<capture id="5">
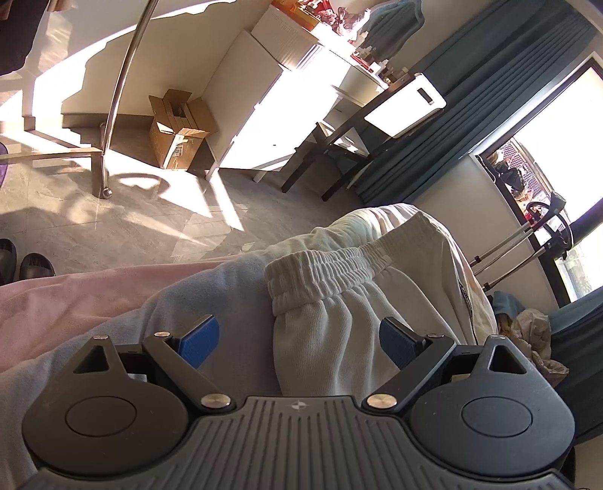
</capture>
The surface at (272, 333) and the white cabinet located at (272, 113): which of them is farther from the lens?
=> That's the white cabinet located at (272, 113).
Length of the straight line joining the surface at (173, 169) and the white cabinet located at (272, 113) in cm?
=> roughly 47 cm
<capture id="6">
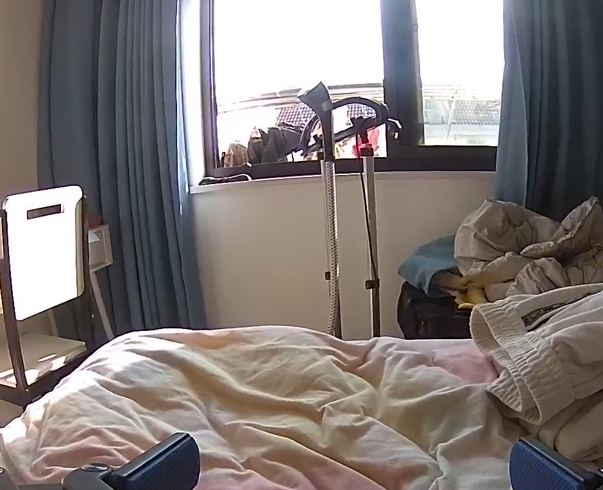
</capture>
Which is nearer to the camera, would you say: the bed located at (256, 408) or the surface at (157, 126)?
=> The bed located at (256, 408), I think.
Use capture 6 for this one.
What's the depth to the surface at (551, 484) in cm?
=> About 10 cm.
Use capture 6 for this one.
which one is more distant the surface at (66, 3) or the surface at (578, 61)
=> I'd go with the surface at (66, 3).
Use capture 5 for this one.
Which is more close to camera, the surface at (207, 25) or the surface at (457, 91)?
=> The surface at (207, 25) is in front.
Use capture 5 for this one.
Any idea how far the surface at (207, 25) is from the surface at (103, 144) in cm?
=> It comes to 59 cm.
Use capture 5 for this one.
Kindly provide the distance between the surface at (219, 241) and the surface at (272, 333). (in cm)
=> Close to 89 cm.
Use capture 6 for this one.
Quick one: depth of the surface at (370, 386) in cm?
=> I'd estimate 52 cm.
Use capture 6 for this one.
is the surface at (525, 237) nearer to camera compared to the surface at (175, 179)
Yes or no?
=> yes
